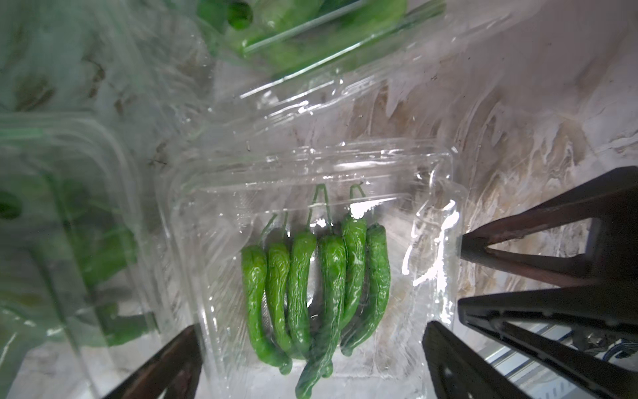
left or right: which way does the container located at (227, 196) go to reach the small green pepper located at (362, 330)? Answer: right
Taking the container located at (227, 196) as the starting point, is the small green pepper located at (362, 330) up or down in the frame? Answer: down
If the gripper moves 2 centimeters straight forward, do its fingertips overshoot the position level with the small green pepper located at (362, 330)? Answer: no
